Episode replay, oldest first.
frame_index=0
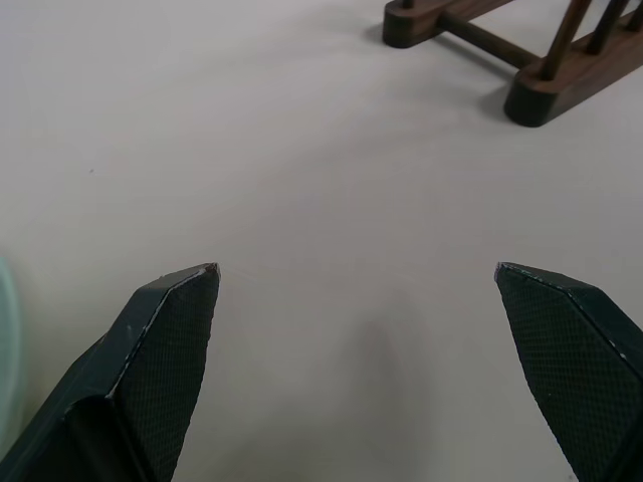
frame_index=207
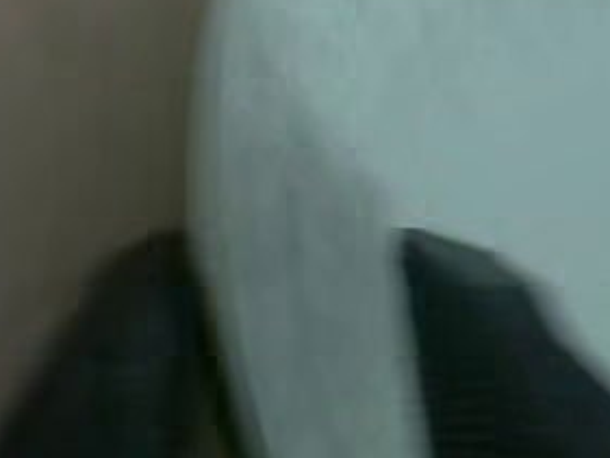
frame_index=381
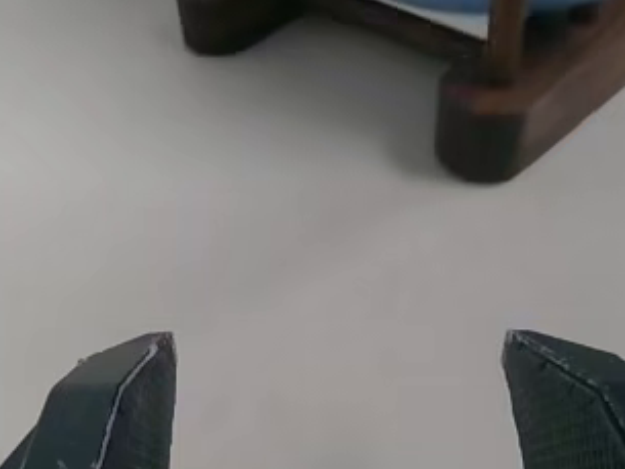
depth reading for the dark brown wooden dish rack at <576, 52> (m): 0.187
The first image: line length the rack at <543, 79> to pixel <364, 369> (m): 0.159
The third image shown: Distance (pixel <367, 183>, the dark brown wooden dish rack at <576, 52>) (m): 0.055
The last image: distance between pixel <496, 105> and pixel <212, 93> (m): 0.081
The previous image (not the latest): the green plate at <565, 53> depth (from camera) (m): 0.168
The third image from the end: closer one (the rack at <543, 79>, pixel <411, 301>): pixel <411, 301>
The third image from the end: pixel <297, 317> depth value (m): 0.134
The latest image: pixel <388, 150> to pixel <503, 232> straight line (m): 0.037
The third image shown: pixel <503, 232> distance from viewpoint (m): 0.177
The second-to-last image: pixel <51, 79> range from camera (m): 0.107
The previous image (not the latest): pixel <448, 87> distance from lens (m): 0.145
